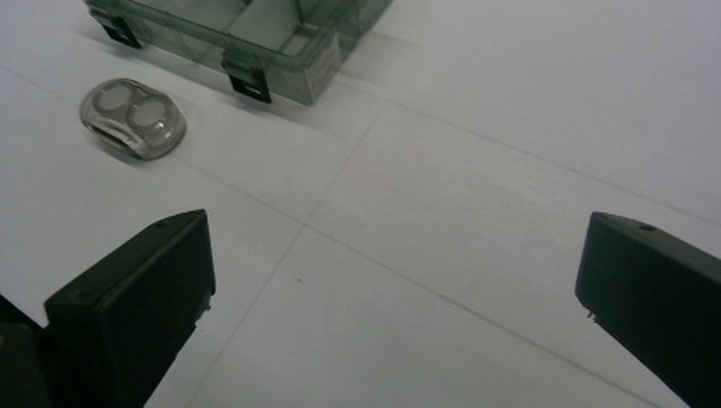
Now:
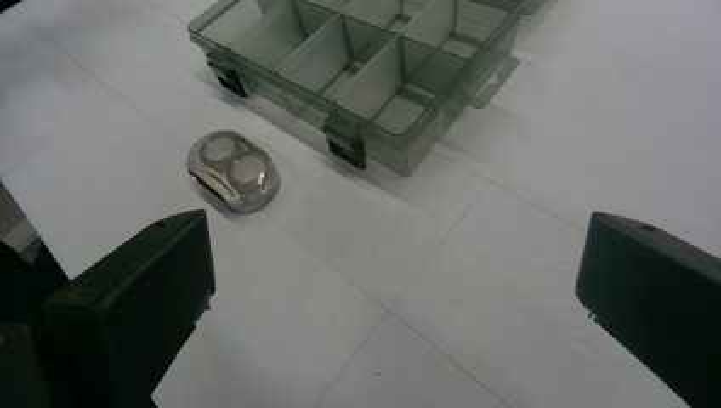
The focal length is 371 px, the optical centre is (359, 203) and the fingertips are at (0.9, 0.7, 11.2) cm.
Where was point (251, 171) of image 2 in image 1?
[152, 115]
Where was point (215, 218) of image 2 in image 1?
[121, 169]
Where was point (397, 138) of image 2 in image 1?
[291, 59]
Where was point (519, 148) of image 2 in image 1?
[411, 70]
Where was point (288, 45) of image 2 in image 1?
out of view
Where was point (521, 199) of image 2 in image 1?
[416, 113]
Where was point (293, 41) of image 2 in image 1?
out of view
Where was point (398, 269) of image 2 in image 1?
[310, 187]
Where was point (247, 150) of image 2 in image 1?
[146, 96]
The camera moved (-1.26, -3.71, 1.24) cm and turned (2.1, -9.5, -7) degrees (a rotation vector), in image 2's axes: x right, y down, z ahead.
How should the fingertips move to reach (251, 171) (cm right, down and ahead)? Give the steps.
Same point in image 1: (152, 115)
Lens distortion: small
Without the rotation = (152, 115) rotated by (-2.1, 9.5, 7) degrees = (238, 116)
Disparity in y = 116 - 171 = -55 px
Pixels from centre = 116 - 203 = -87 px
Depth = (focal length × move down - pixels from centre × move ahead) / disparity = (371 × (-3.71) - (-87) × 1.24) / (-55) = (-1376.41 - (-107.88)) / (-55) = -1268.53 / (-55) = 23.1 cm
Right of the camera = (x - centre x) × depth / focal length = (251 - 359) × 23.1 / 371 = -6.7 cm
Down from the camera = (y - centre y) × depth / focal length = (171 - 203) × 23.1 / 371 = -2.0 cm
From the fingertips = (right, down, depth) - fingertips = (-6.7, -2.0, 23.1) - (0.9, 0.7, 11.2) = (-7.6, -2.7, 11.9) cm
Would the fingertips close on that exact spot? no
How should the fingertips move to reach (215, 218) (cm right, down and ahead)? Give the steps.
Same point in image 1: (121, 169)
Lens distortion: small
Without the rotation = (121, 169) rotated by (-2.1, 9.5, 7) degrees = (205, 162)
Disparity in y = 162 - 218 = -56 px
Pixels from centre = 162 - 203 = -41 px
Depth = (focal length × move down - pixels from centre × move ahead) / disparity = (371 × (-3.71) - (-41) × 1.24) / (-56) = (-1376.41 - (-50.84)) / (-56) = -1325.57 / (-56) = 23.7 cm
Right of the camera = (x - centre x) × depth / focal length = (215 - 359) × 23.7 / 371 = -9.2 cm
Down from the camera = (y - centre y) × depth / focal length = (218 - 203) × 23.7 / 371 = 1.0 cm
From the fingertips = (right, down, depth) - fingertips = (-9.2, 1.0, 23.7) - (0.9, 0.7, 11.2) = (-10.1, 0.3, 12.5) cm
Would the fingertips close on that exact spot? no
